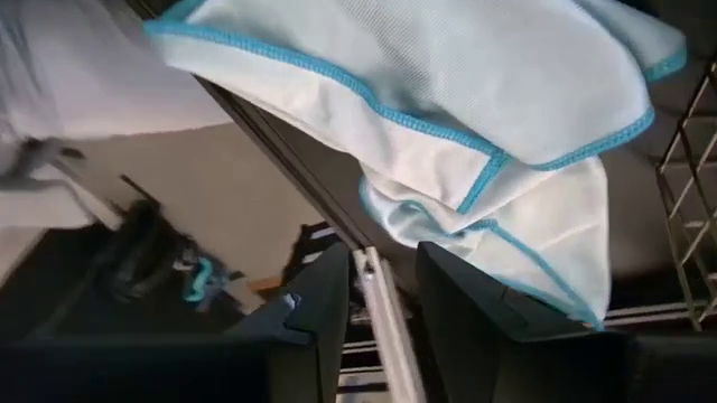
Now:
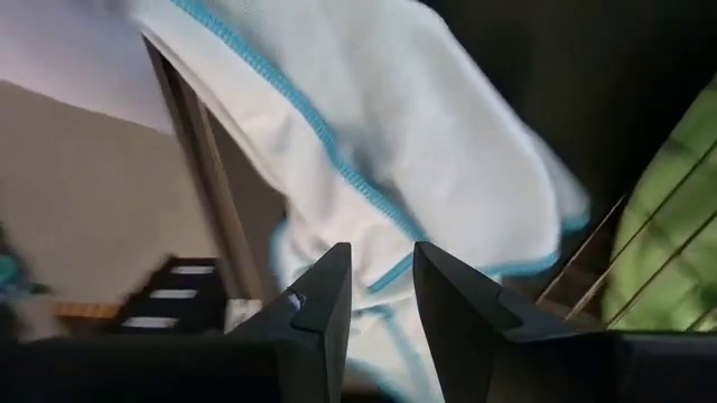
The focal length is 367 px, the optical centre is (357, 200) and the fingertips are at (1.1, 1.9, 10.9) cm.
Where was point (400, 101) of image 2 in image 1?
[411, 22]
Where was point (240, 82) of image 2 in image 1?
[271, 75]
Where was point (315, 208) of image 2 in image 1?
[379, 157]
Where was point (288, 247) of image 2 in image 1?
[375, 197]
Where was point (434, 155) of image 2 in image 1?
[468, 62]
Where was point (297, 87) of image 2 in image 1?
[316, 56]
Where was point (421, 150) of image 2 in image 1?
[453, 63]
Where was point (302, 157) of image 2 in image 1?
[349, 116]
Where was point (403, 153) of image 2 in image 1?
[437, 74]
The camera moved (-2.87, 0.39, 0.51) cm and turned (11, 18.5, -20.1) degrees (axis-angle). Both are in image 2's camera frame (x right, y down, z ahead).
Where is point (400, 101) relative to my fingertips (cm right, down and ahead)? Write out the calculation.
Match in image 1: (411, 22)
Lens distortion: small
With the camera's turn undone = (411, 22) rotated by (-11, -18.5, 20.1) degrees = (336, 111)
Shift in x = 336 - 400 = -64 px
Pixels from centre = 336 - 357 = -21 px
Depth = (focal length * move right - pixels from centre * move ahead) / shift = (367 * (-2.87) - (-21) * 0.51) / (-64) = (-1053.29 - (-10.71)) / (-64) = -1042.58 / (-64) = 16.3 cm
Right of the camera = (x - centre x) * depth / focal length = (400 - 357) * 16.3 / 367 = 1.9 cm
Down from the camera = (y - centre y) * depth / focal length = (101 - 200) * 16.3 / 367 = -4.4 cm
From the fingertips = (right, down, depth) - fingertips = (1.9, -4.4, 16.3) - (1.1, 1.9, 10.9) = (0.8, -6.3, 5.4) cm
Between the fingers? no
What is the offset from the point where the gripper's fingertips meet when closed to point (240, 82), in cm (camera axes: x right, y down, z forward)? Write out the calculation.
Match in image 1: (271, 75)
Lens distortion: small
With the camera's turn undone = (271, 75) rotated by (-11, -18.5, 20.1) degrees = (184, 95)
Shift in x = 184 - 240 = -56 px
Pixels from centre = 184 - 357 = -173 px
Depth = (focal length * move right - pixels from centre * move ahead) / shift = (367 * (-2.87) - (-173) * 0.51) / (-56) = (-1053.29 - (-88.23)) / (-56) = -965.06 / (-56) = 17.2 cm
Right of the camera = (x - centre x) * depth / focal length = (240 - 357) * 17.2 / 367 = -5.5 cm
Down from the camera = (y - centre y) * depth / focal length = (82 - 200) * 17.2 / 367 = -5.5 cm
From the fingertips = (right, down, depth) - fingertips = (-5.5, -5.5, 17.2) - (1.1, 1.9, 10.9) = (-6.6, -7.4, 6.3) cm
Between the fingers? no
